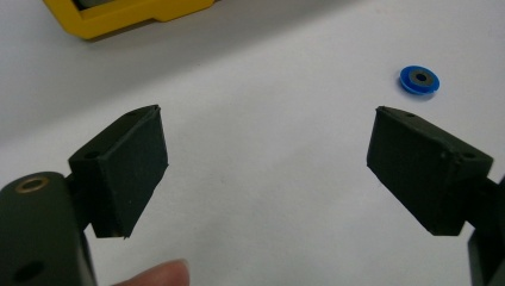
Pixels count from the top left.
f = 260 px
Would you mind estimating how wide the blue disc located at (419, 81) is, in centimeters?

Best guess: 3.0 centimeters.

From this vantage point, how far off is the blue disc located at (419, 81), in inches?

7.9 inches or so.

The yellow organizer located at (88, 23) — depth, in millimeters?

I'd say 209 millimeters.

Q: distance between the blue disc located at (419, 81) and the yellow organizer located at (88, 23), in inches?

roughly 10.6 inches

